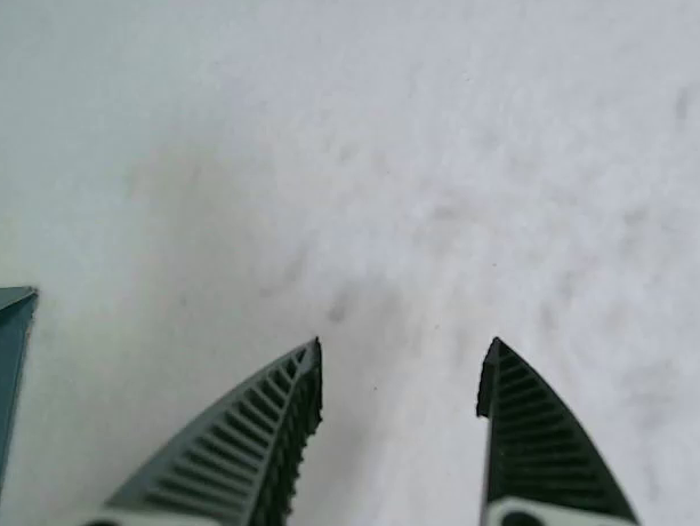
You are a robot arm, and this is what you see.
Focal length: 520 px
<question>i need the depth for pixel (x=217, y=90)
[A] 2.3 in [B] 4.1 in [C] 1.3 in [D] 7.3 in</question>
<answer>[D]</answer>
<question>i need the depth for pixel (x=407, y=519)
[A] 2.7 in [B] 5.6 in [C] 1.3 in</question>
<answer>[B]</answer>
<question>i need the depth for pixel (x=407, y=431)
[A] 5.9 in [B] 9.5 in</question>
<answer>[A]</answer>
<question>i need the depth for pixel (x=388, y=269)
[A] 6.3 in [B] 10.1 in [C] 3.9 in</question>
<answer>[A]</answer>
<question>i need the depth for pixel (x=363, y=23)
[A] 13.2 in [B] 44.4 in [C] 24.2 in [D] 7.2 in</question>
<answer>[D]</answer>
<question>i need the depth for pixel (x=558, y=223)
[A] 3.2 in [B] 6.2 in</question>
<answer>[B]</answer>
